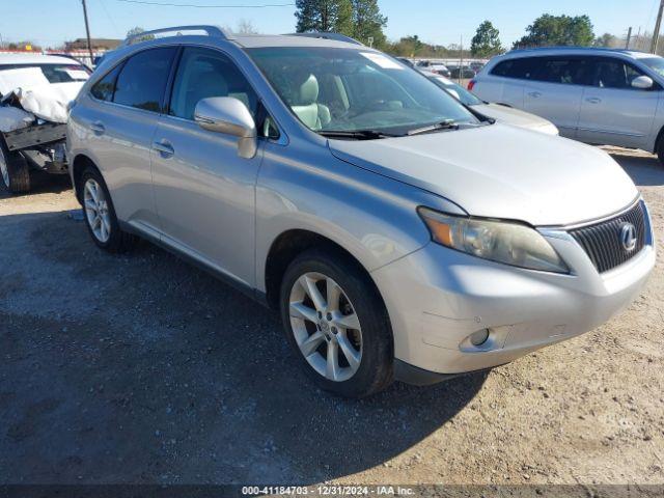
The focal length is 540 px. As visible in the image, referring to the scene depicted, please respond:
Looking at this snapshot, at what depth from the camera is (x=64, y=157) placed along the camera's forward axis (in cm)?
664

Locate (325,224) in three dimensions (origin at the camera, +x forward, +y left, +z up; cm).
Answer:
(246, 3, 11)

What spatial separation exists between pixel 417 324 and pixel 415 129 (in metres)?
1.27

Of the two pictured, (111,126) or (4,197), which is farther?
(4,197)

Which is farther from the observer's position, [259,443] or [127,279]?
[127,279]

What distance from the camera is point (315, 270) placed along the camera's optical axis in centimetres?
259

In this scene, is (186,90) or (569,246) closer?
(569,246)

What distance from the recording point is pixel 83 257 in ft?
15.5

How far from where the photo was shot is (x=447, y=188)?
7.40ft

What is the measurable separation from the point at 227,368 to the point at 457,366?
4.54 ft

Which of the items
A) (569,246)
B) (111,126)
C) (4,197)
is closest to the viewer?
(569,246)

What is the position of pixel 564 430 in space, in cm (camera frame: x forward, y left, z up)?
(258, -111, -86)

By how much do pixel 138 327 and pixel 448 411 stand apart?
2041mm

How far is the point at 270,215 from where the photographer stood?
276cm

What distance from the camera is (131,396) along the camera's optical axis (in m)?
2.83

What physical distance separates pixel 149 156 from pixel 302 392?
191cm

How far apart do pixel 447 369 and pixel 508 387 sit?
793 millimetres

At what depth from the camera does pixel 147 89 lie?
3857mm

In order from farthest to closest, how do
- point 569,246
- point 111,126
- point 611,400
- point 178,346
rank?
point 111,126, point 178,346, point 611,400, point 569,246

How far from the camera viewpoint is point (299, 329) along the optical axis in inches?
113

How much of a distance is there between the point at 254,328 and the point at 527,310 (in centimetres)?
187

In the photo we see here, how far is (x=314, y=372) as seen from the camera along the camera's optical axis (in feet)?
9.32

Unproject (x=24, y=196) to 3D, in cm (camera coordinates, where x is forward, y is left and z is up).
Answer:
(681, 388, 66)
